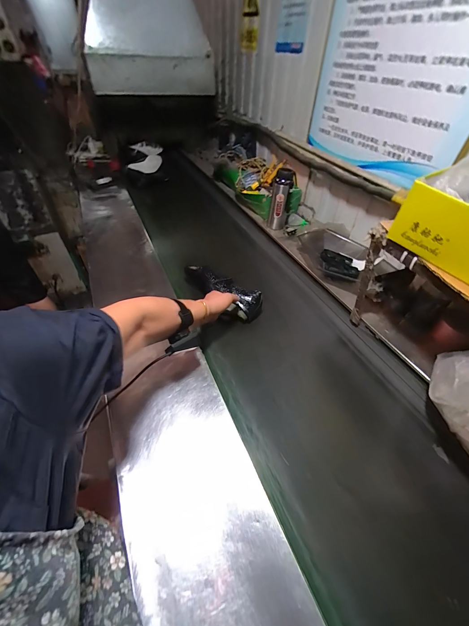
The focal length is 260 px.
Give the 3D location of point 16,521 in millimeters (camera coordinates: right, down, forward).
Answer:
(-162, 154, 190)

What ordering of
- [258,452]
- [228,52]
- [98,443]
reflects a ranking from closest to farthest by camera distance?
[258,452]
[98,443]
[228,52]

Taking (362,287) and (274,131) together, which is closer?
(362,287)

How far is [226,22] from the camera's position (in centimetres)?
150.2

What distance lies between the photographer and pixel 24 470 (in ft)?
0.661

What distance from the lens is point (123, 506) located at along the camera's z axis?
0.419 metres

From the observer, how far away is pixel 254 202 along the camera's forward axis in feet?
3.873

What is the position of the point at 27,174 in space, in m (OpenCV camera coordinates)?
(-1.095, -0.730, 1.355)

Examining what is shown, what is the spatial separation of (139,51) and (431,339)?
1614 millimetres

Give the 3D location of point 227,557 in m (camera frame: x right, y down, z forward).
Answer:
(-0.010, 0.367, 0.385)

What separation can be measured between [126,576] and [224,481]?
0.178 meters

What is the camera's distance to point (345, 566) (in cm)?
40.9

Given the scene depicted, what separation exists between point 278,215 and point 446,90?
1.903 feet

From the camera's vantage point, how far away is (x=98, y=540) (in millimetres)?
368

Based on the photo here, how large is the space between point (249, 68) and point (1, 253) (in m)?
1.492

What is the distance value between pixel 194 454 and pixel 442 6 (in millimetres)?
1122

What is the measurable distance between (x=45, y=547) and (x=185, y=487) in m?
0.277

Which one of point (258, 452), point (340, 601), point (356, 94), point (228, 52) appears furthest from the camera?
point (228, 52)

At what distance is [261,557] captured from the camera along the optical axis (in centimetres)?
38.3

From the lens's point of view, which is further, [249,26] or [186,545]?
[249,26]

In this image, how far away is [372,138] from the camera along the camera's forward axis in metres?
0.823

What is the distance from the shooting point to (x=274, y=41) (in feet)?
3.588

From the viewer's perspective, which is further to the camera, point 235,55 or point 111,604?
point 235,55
